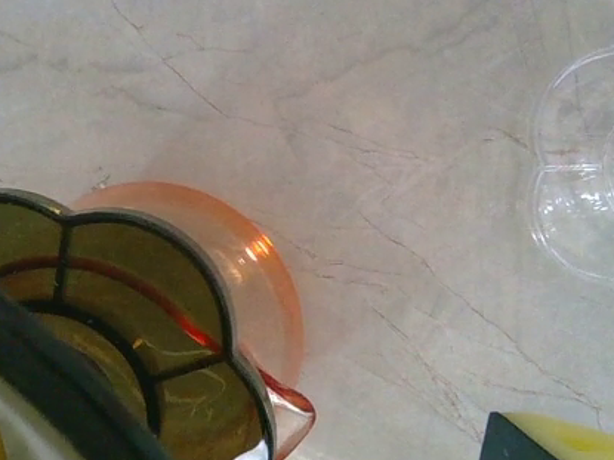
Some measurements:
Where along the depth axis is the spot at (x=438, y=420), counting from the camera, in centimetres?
21.3 cm
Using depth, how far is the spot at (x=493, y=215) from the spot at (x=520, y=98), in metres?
0.040 m
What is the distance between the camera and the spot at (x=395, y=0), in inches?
7.9 in
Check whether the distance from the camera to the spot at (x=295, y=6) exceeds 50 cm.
Nope
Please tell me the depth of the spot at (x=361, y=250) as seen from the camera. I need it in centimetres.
20.8 cm
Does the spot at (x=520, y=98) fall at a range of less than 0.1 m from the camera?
Nope
